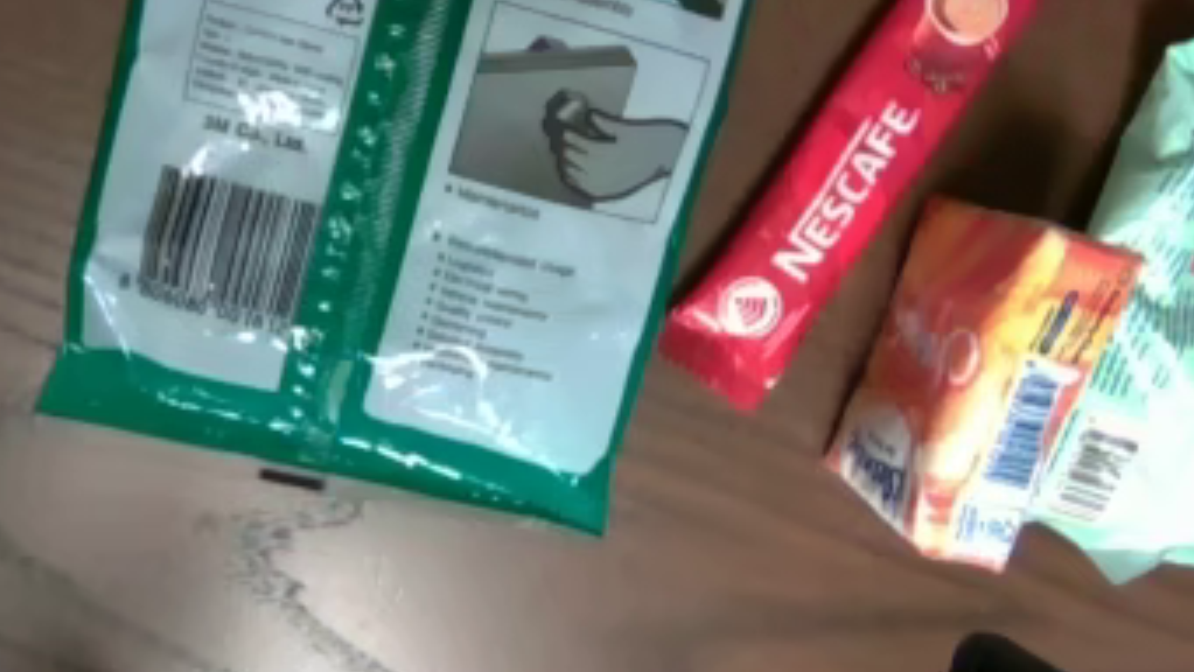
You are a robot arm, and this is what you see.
Edge to edge, how wide is the barcode at (x=225, y=232)?
a) 0.04 metres b) 0.10 metres c) 0.06 metres
Answer: a
How wide does the orange packet measure?
a) 0.01 metres b) 0.05 metres c) 0.03 metres d) 0.02 metres
Answer: b
real length of the orange packet?
a) 0.07 metres b) 0.15 metres
Answer: a
Work out how far the barcode at (x=225, y=232) is from the orange packet at (x=1013, y=292).
a) 0.17 metres b) 0.36 metres
Answer: a
